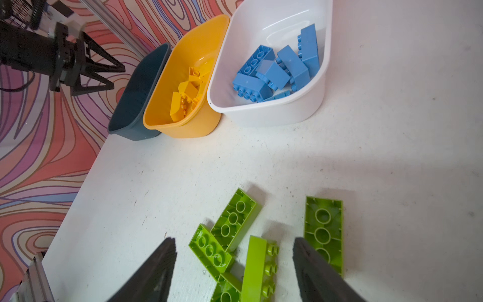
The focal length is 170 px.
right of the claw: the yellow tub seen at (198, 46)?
no
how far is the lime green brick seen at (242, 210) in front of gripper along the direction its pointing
9.4 cm
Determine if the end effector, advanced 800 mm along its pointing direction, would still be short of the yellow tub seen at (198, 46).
no
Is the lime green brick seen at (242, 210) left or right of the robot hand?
right
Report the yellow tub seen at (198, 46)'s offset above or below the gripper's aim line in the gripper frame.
11.3 cm up
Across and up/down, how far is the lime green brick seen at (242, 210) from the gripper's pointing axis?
1.5 cm to the right; 6.9 cm down
